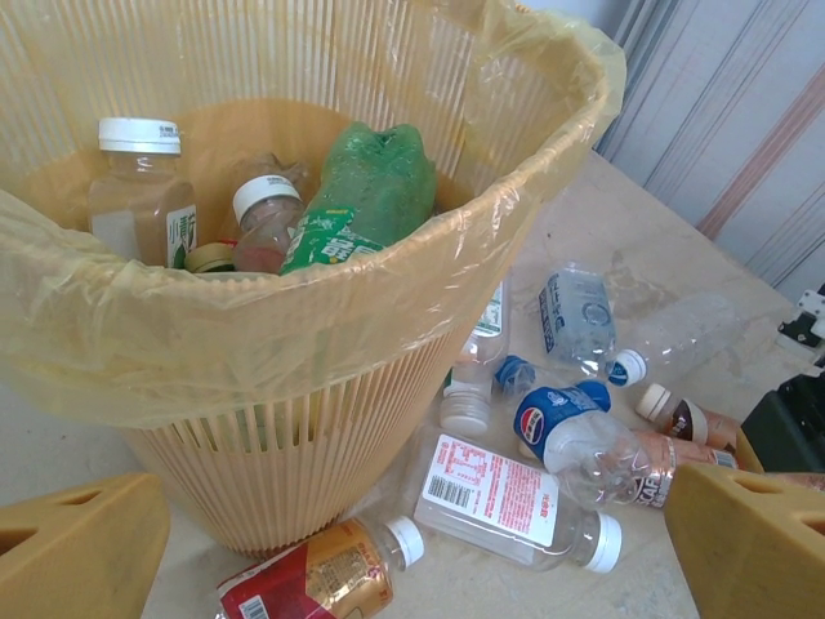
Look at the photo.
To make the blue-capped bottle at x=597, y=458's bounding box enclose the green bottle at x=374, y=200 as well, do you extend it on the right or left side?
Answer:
left
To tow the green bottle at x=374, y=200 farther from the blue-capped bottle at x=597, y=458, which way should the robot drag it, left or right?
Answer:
left
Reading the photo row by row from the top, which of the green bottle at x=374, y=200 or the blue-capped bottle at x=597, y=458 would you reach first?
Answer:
the green bottle
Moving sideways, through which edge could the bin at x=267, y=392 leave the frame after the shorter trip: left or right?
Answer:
left
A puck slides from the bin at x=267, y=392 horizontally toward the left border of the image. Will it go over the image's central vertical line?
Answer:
no
